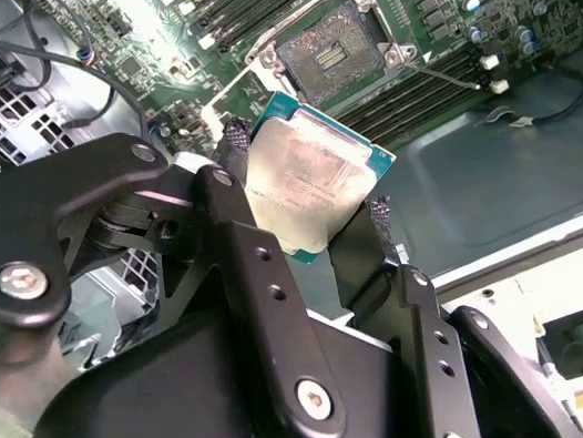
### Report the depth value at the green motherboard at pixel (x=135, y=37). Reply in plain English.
That's 29.4 centimeters.

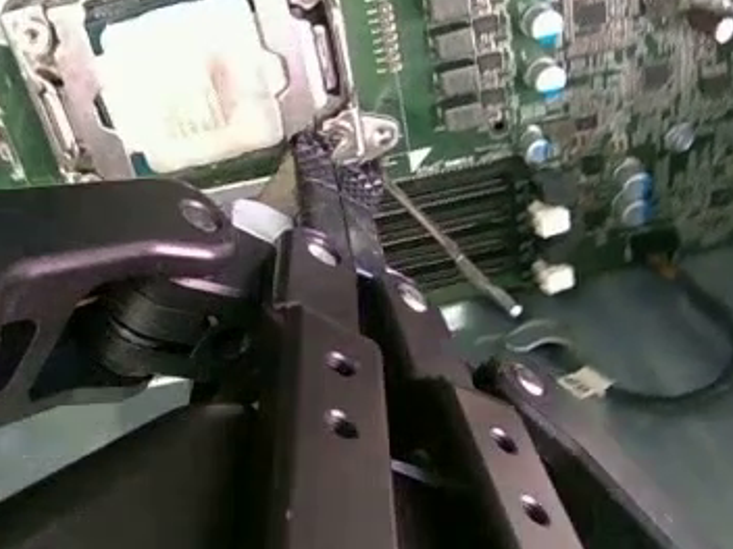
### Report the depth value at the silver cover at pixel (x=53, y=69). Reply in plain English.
That's 20.2 centimeters.

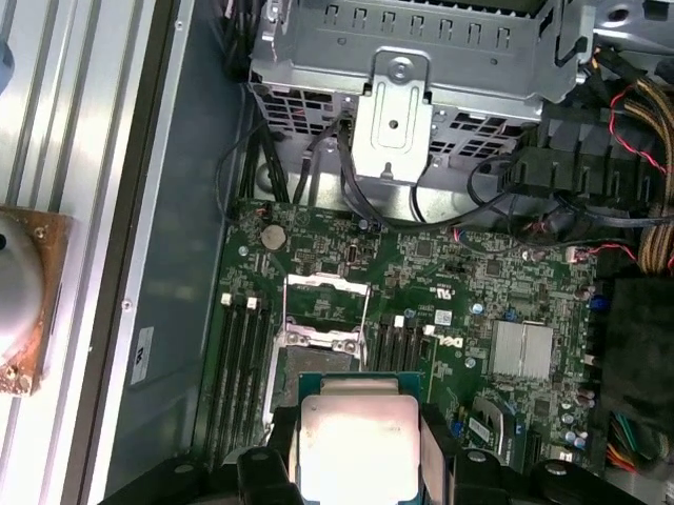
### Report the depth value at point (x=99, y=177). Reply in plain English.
That's 37.1 centimeters.

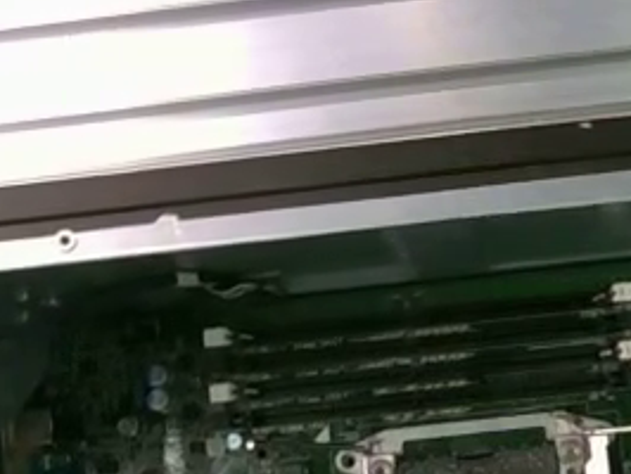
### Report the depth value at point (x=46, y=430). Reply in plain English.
That's 34.3 centimeters.

